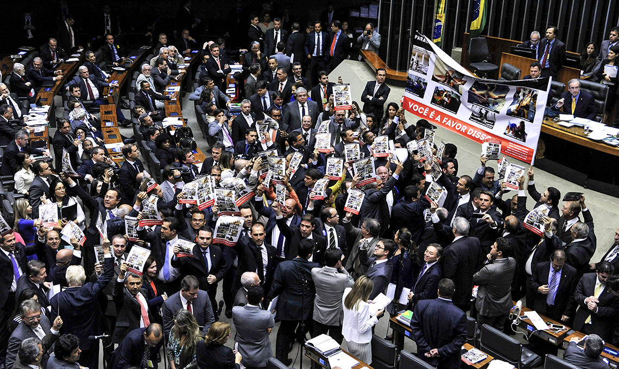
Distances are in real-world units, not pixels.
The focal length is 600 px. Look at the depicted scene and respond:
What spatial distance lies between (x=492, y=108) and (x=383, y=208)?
2364 millimetres

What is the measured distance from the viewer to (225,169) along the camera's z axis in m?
8.42

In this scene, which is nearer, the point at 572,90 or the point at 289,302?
the point at 289,302

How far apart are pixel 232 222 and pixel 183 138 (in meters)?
3.79

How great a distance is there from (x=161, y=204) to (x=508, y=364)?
4517mm

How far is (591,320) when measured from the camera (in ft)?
21.8

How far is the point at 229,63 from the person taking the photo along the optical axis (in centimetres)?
1429

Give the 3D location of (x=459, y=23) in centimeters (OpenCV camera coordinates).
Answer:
(391, -422, 1560)

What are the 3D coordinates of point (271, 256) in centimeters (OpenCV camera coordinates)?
(-45, 85, 709)

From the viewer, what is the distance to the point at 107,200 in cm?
778

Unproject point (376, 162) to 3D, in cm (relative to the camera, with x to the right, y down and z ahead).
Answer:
(101, -33, 905)

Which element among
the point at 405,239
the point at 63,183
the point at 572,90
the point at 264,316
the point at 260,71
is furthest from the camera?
the point at 260,71

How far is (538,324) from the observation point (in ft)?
22.0

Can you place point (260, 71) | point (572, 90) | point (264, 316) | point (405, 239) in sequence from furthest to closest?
point (260, 71) → point (572, 90) → point (405, 239) → point (264, 316)

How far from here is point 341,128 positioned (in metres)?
10.3

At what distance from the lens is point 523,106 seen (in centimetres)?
853

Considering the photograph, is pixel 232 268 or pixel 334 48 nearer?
pixel 232 268

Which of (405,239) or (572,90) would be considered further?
(572,90)

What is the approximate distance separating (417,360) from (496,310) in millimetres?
1760

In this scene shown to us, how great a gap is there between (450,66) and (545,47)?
10.4 ft

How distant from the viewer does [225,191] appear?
722 centimetres

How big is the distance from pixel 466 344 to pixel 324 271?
5.64 ft

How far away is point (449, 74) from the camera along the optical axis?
929cm
